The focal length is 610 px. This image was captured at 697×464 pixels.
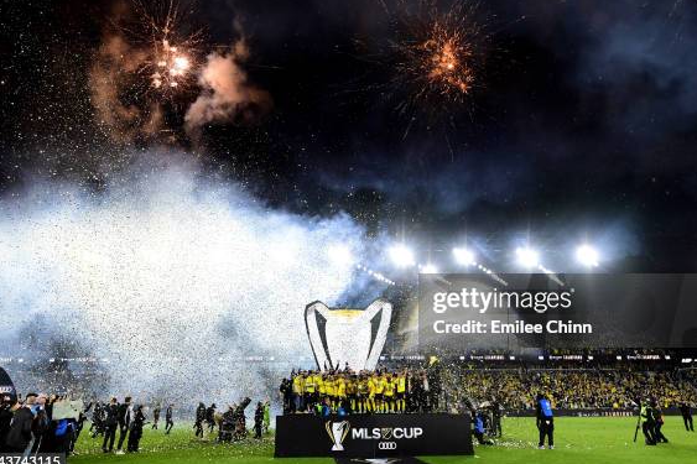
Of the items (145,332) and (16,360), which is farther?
(16,360)

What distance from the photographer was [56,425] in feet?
57.9

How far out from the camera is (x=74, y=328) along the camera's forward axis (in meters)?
74.5

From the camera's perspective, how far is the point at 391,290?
76.9 meters

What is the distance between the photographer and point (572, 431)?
3204 cm

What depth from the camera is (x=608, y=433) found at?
30.2 metres

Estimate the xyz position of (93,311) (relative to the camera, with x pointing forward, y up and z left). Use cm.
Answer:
(6798, -887, 2849)

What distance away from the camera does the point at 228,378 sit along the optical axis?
207ft

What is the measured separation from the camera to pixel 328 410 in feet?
74.2

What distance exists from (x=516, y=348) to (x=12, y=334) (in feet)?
199

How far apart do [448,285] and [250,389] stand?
27.1 metres

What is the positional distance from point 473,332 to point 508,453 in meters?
19.3

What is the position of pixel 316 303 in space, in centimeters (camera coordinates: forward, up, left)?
(2691, -319, 142)

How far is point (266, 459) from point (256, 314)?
5100 cm

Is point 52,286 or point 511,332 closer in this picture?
point 511,332

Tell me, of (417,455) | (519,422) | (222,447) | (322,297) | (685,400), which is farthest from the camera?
(322,297)

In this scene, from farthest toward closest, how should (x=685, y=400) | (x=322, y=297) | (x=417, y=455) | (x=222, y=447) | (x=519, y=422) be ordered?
(x=322, y=297) → (x=685, y=400) → (x=519, y=422) → (x=222, y=447) → (x=417, y=455)

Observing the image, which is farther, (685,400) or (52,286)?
(52,286)

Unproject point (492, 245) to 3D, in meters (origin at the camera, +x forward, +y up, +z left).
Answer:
(65.91, -1.49, -15.61)

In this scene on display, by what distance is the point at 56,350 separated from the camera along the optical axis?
242ft

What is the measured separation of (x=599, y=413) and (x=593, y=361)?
17938mm

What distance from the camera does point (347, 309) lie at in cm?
2689

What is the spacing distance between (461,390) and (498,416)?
30.3 metres
